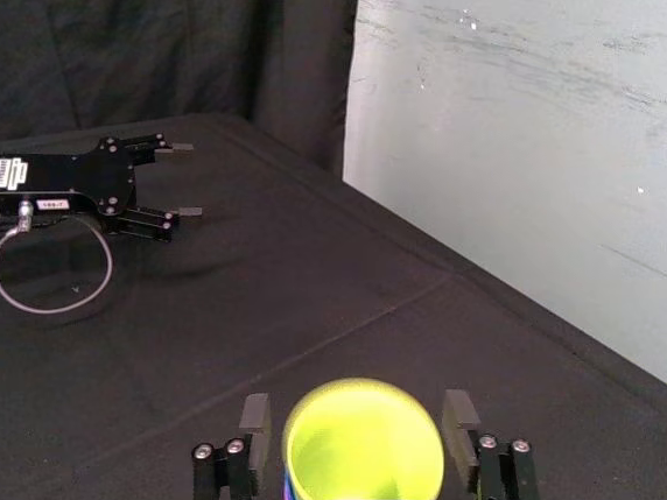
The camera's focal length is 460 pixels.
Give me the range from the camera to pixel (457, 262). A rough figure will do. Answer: 49 centimetres
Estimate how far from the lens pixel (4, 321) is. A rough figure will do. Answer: 37 centimetres
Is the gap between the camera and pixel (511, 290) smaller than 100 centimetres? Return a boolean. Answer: true
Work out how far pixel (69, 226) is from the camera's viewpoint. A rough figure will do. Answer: 49 centimetres
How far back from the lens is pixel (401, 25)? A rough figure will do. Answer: 83 centimetres
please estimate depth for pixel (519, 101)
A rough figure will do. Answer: 68 centimetres
